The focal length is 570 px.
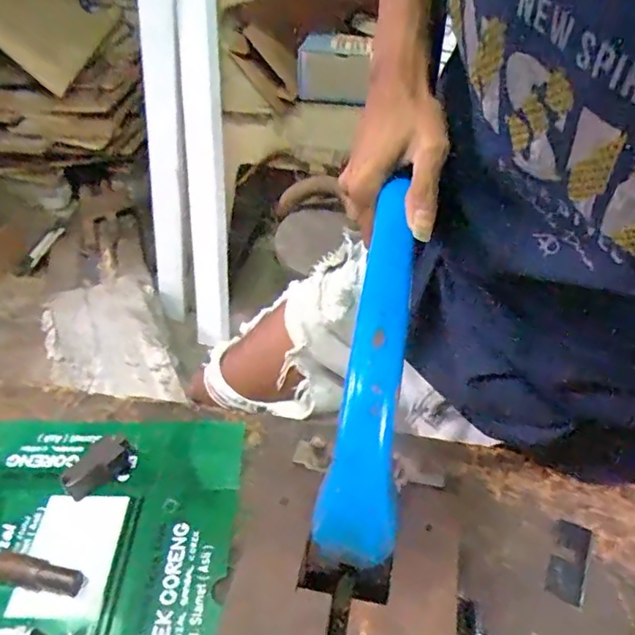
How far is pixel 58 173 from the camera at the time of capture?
2048 millimetres

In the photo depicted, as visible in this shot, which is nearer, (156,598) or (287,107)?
(156,598)

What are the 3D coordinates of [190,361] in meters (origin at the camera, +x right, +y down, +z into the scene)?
(-0.405, 0.141, 1.806)

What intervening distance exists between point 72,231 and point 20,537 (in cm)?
181.3

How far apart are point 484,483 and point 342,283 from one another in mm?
239

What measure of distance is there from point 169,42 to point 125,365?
81.0 centimetres

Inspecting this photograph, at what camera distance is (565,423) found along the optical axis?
420mm

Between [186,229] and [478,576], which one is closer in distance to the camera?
[478,576]

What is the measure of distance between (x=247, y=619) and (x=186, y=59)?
1.404 metres

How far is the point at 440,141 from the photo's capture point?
379mm

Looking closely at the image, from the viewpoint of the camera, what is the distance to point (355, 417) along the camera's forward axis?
296 millimetres

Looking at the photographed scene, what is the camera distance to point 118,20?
2.014 metres

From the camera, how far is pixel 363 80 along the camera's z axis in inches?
59.61

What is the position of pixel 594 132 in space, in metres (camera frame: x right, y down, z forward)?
(0.116, -0.078, 0.238)

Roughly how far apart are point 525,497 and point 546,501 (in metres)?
0.016

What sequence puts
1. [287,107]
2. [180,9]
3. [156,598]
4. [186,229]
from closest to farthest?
[156,598] < [180,9] < [287,107] < [186,229]

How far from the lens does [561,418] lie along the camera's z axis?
419 millimetres

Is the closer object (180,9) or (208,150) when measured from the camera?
(180,9)

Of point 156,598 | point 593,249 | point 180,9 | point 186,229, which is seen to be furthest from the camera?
point 186,229

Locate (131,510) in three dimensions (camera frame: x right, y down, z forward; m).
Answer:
(-0.146, 0.151, 0.444)

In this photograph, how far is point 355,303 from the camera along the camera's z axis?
0.578 meters

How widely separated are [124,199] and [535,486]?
6.219 ft

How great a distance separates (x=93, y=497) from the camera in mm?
448
